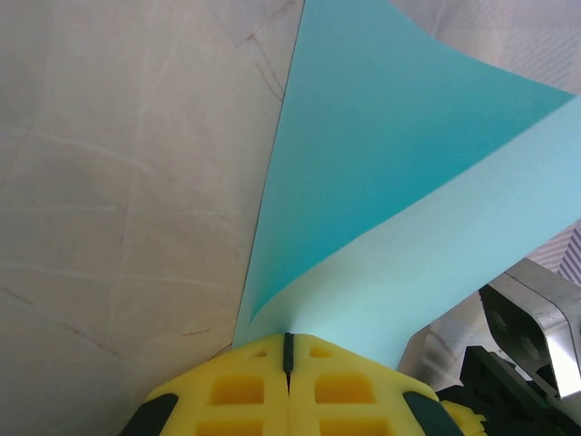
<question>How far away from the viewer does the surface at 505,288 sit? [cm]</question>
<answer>The camera is separated from the surface at 505,288 by 14.3 cm.</answer>
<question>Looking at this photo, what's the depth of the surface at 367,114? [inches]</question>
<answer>The distance from the camera to the surface at 367,114 is 3.2 in.</answer>
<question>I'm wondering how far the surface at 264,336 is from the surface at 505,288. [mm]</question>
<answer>From the surface at 505,288 to the surface at 264,336 it is 110 mm.</answer>
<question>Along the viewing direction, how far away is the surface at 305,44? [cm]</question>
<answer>The surface at 305,44 lies at roughly 6.6 cm from the camera.</answer>
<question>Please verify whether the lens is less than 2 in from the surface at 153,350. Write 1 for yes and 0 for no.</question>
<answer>0</answer>
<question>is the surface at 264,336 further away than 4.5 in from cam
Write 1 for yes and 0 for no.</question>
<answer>0</answer>
